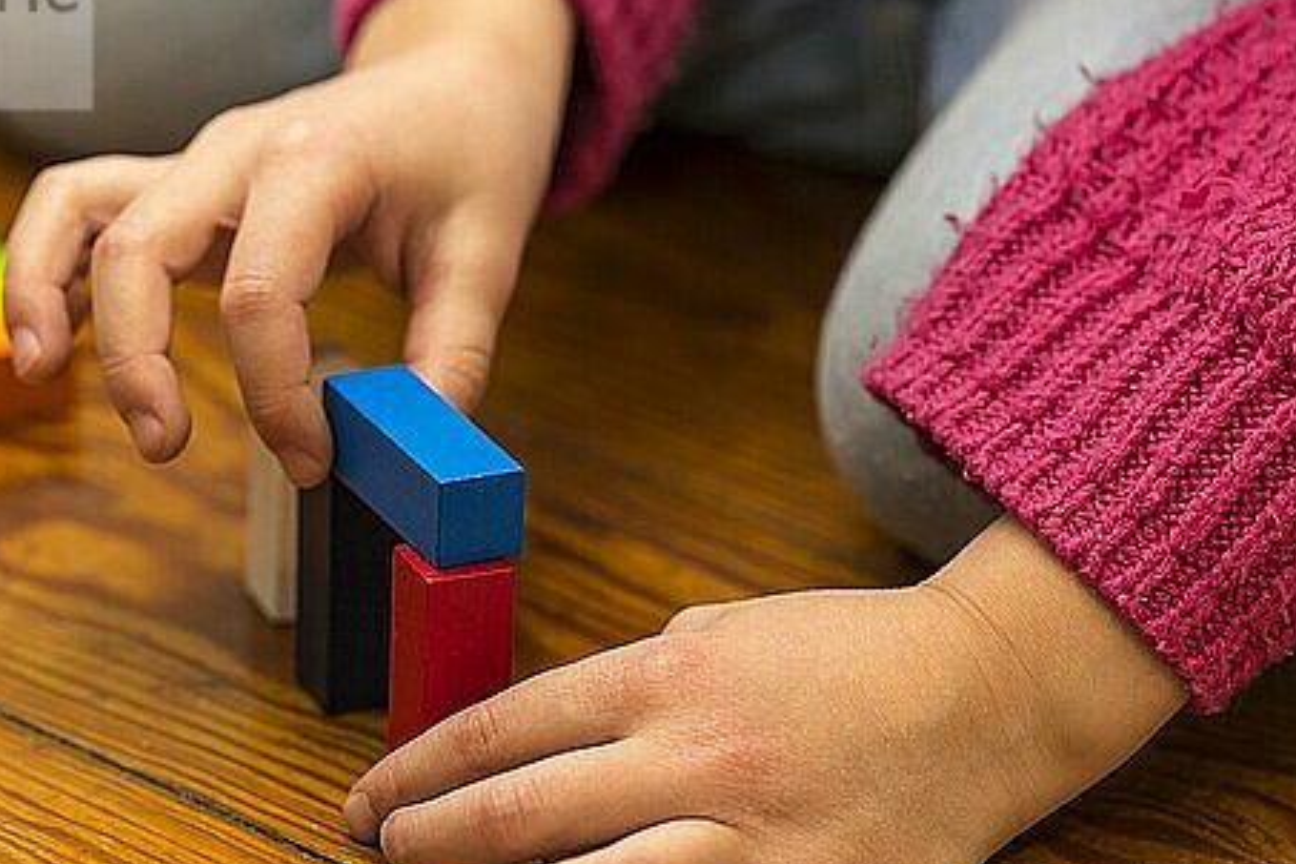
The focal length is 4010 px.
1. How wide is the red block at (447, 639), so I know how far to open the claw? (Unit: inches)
0.8 inches.
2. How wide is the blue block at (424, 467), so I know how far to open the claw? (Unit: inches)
0.8 inches.
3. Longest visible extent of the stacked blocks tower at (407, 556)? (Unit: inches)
2.4 inches.
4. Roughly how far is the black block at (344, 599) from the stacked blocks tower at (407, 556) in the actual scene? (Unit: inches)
1.8 inches.
